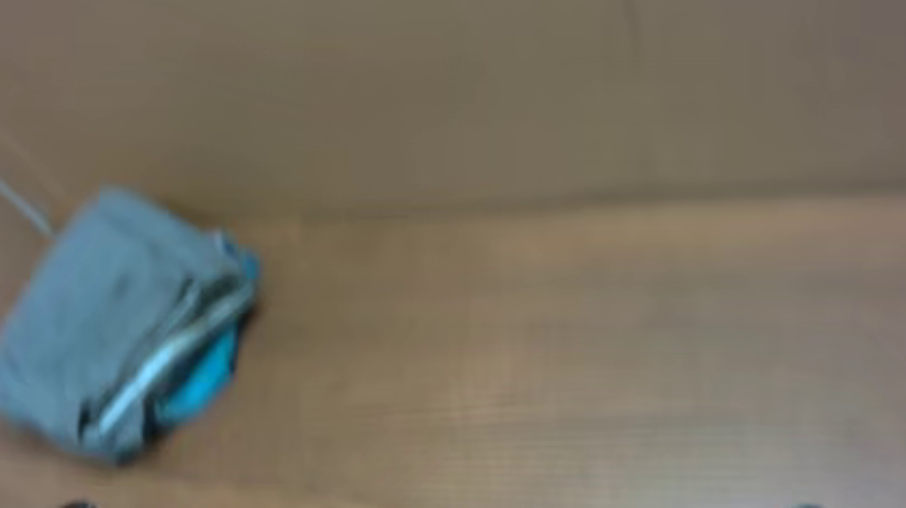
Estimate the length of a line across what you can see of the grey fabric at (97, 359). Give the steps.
Physical size ≈ 26.7 cm
Opposite edges: (48, 437), (183, 223)
Size in the image = √((183 - 48)² + (437 - 223)²) = 253 px
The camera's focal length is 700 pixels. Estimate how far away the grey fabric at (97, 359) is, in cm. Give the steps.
Distance from the camera = focal length · physical size / size in the image = 700 · 26.7 / 253 = 73.9 cm
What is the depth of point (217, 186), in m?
0.921
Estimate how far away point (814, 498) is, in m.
0.497
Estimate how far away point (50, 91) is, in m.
0.851
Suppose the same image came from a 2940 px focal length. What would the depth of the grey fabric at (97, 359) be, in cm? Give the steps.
Distance from the camera = focal length · physical size / size in the image = 2940 · 26.7 / 253 = 310.3 cm
